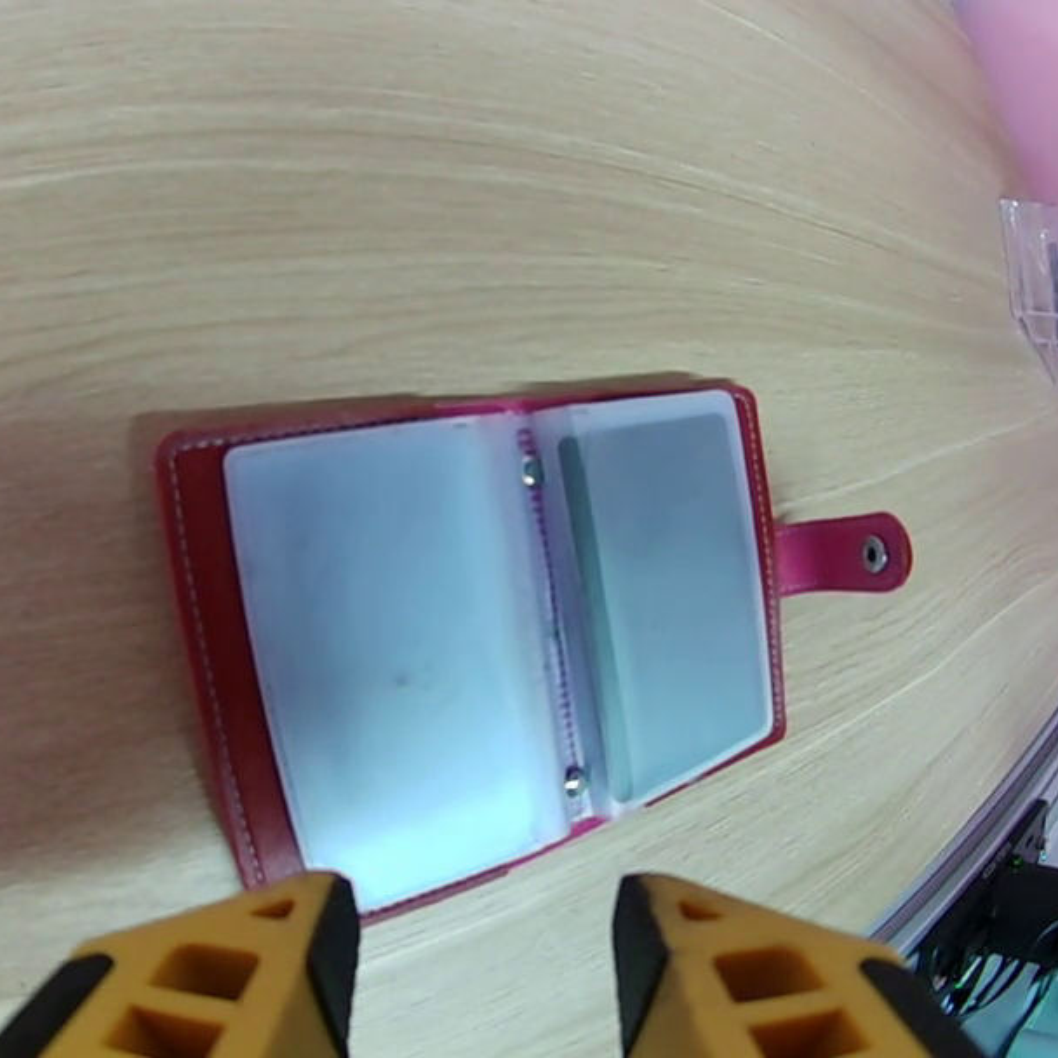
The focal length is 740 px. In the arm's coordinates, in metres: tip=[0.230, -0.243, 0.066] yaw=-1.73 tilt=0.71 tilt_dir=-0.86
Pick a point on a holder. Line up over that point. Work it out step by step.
Holder: pixel (467, 627)
Where the gripper would land: (356, 803)
Offset right in the picture: about 0.023 m
Offset up in the picture: about 0.035 m
Picture right, in the arm's axes = (cos(yaw), sin(yaw)) = (cos(-1.73), sin(-1.73)) = (-0.159, -0.987)
Picture up, in the arm's axes = (-sin(yaw), cos(yaw)) = (0.987, -0.159)
Move = offset right * picture right + offset up * picture up = 0.023 * (-0.159, -0.987) + 0.035 * (0.987, -0.159) = (0.031, -0.028) m
Target = tip + move = (0.230, -0.243) + (0.031, -0.028) = (0.261, -0.271) m
Distance to move = sqrt(0.031^2 + (-0.028)^2) = 0.042 m
Lined up to begin with (within 0.02 m)? 0.042 >= 0.02, so no
